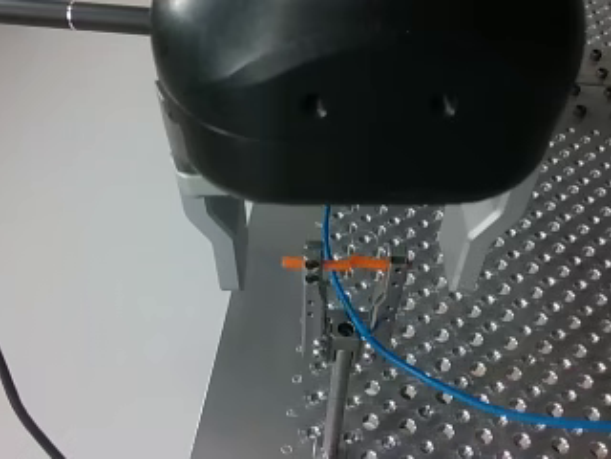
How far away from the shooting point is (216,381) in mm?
329

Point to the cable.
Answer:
(367,335)

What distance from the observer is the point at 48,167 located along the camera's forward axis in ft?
1.529

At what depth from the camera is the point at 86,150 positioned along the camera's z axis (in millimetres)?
485

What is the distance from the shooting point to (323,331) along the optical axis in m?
0.210

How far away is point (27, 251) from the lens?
402 millimetres

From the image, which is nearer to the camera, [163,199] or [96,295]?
[96,295]

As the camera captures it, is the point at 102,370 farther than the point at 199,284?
No

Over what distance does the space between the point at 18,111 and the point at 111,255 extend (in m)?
0.206

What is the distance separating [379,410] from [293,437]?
50mm

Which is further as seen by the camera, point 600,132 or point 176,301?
point 600,132

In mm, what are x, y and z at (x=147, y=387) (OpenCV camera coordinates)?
(-90, 90, 330)

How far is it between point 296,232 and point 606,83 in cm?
32.7

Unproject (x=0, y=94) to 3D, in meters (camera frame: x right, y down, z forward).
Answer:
(-0.276, -0.122, 0.532)

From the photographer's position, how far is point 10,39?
597mm

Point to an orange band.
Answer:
[337, 262]

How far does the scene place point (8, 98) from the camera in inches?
20.83

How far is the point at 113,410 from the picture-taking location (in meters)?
0.321

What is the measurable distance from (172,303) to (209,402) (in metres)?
0.077
